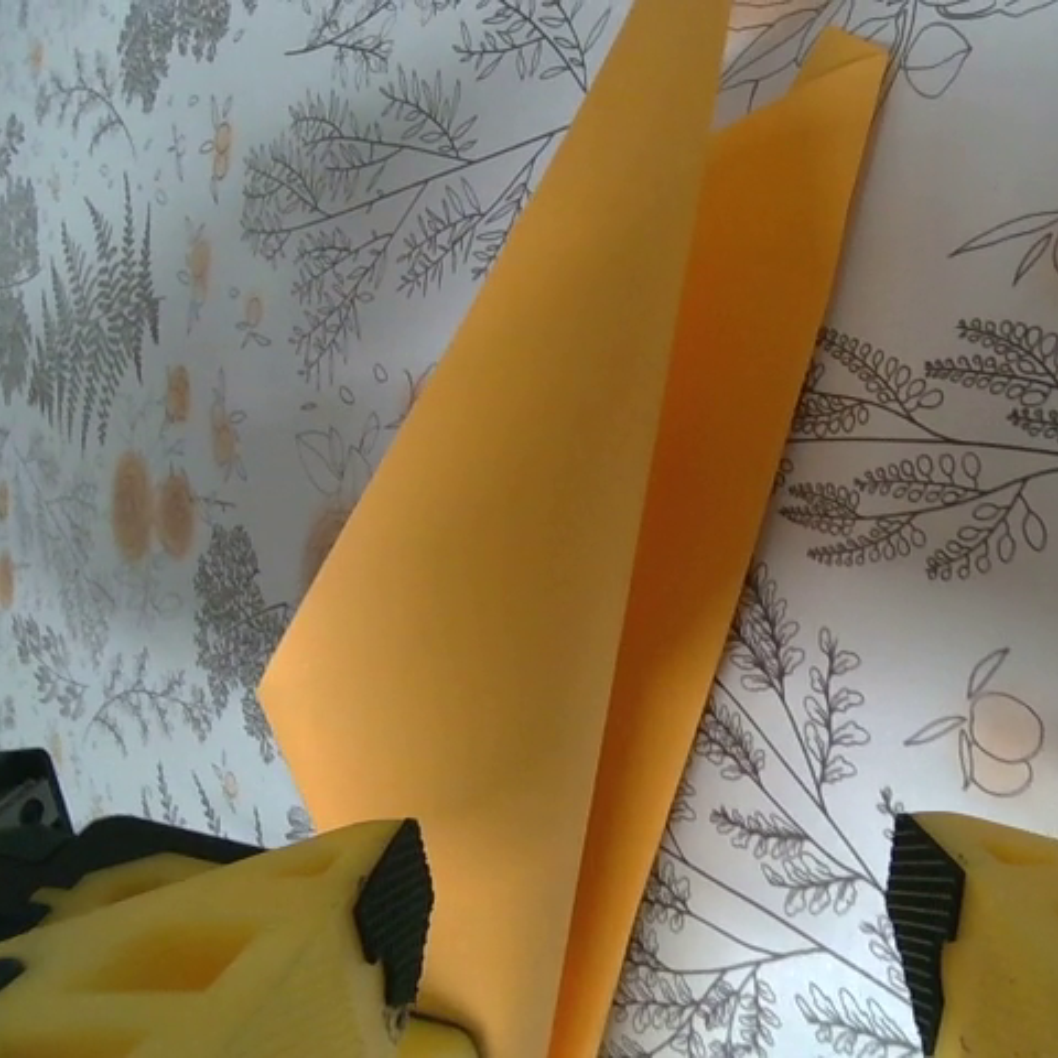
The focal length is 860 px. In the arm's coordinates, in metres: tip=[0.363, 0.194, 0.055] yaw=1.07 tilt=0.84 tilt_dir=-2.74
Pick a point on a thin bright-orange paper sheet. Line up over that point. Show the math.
Thin bright-orange paper sheet: pixel (490, 673)
Going straight down, the gripper lands at: (849, 779)
Gap right in the image ≈ -0.033 m
Gap up in the image ≈ 0.017 m
Image right, in the arm's axes = (cos(yaw), sin(yaw)) = (cos(1.07), sin(1.07)) = (0.480, 0.877)
Image up, in the arm's axes = (-sin(yaw), cos(yaw)) = (-0.877, 0.480)
Move = gap right * image right + gap up * image up = -0.033 * (0.480, 0.877) + 0.017 * (-0.877, 0.480) = (-0.031, -0.021) m
Target = tip + move = (0.363, 0.194) + (-0.031, -0.021) = (0.332, 0.173) m
Length of the move = sqrt((-0.031)^2 + (-0.021)^2) = 0.037 m
Lined up before the move (within 0.02 m)? 0.037 >= 0.02, so no
